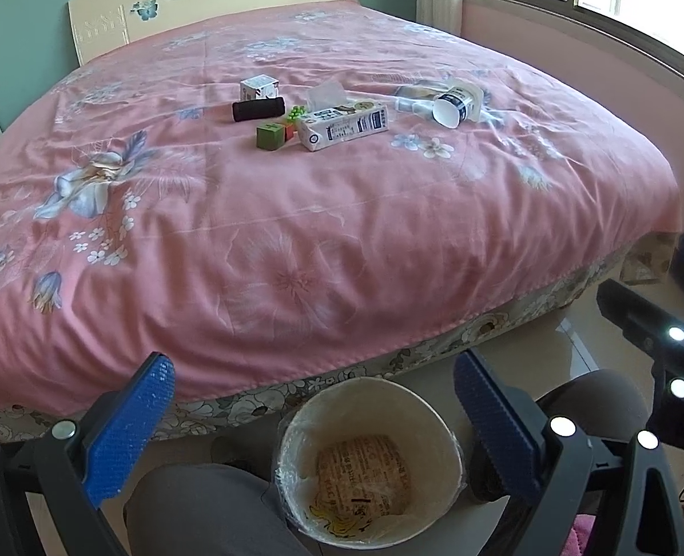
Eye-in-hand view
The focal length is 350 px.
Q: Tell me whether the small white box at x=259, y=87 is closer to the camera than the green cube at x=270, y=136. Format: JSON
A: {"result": false}
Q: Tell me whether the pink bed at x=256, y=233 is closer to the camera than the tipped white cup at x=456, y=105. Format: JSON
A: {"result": true}
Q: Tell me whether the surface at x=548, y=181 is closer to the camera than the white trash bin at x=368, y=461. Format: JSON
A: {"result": true}
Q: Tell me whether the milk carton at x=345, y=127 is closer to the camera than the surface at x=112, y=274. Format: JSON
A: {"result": false}
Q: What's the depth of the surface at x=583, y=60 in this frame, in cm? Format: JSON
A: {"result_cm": 104.8}
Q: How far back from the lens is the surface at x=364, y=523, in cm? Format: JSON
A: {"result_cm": 44.0}
